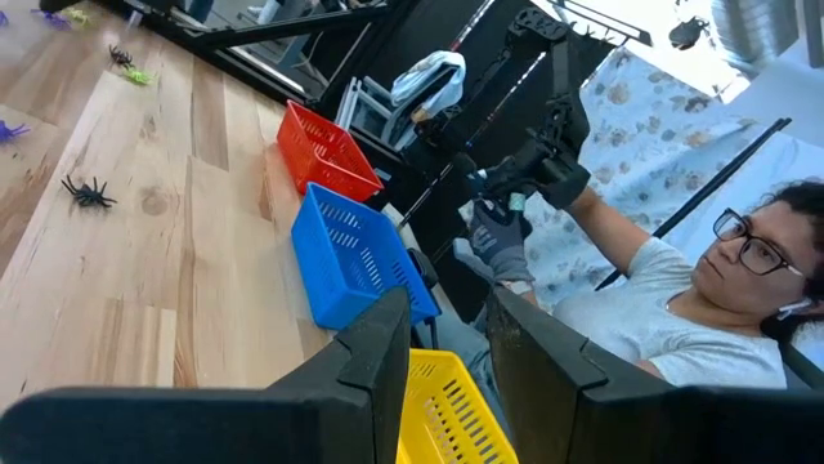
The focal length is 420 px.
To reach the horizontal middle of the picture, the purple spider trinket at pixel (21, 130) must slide right.
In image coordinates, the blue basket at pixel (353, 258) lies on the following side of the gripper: left.
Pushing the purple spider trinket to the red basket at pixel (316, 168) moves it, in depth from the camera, farther
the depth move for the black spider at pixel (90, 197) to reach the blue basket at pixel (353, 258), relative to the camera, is farther
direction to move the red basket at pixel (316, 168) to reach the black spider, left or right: left
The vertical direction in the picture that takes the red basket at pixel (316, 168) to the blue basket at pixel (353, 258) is down.
